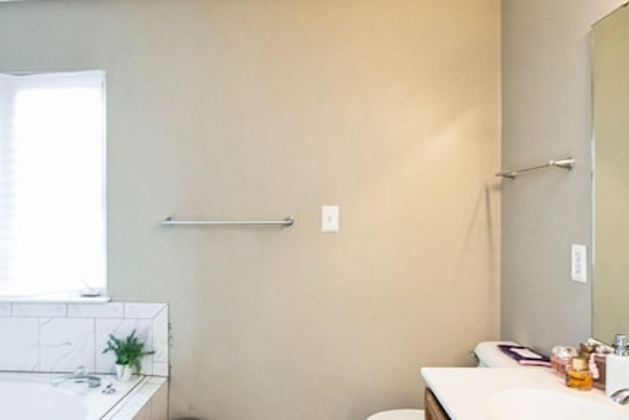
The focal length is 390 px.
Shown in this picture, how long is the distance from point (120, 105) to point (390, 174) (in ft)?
4.84

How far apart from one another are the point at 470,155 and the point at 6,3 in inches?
103

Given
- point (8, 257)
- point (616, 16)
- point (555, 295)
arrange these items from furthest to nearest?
point (8, 257) → point (555, 295) → point (616, 16)

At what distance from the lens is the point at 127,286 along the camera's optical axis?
2.03 meters

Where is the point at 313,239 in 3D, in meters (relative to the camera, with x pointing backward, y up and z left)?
(-2.05, -0.16, 0.02)

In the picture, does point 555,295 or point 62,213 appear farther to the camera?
point 62,213

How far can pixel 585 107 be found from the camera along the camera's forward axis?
1422 millimetres

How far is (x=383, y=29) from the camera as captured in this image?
2.08m

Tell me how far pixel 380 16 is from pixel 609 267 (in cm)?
152

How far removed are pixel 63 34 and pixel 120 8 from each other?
0.35 m

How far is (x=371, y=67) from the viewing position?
2.07m

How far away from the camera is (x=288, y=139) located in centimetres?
206

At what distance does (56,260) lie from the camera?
1997 millimetres

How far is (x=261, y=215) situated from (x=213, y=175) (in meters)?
0.33

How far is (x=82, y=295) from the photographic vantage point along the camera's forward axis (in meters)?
2.02

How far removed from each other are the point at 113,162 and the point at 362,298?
1504 millimetres

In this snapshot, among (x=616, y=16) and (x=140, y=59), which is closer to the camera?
(x=616, y=16)

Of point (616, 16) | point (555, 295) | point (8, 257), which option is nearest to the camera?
point (616, 16)

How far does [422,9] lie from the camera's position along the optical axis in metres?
2.09

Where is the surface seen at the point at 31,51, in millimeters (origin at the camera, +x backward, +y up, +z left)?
(-2045, 865, 1554)

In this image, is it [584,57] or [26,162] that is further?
[26,162]

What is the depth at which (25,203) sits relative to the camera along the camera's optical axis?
6.54 ft

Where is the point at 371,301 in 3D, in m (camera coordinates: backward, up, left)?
(-2.05, -0.47, -0.28)
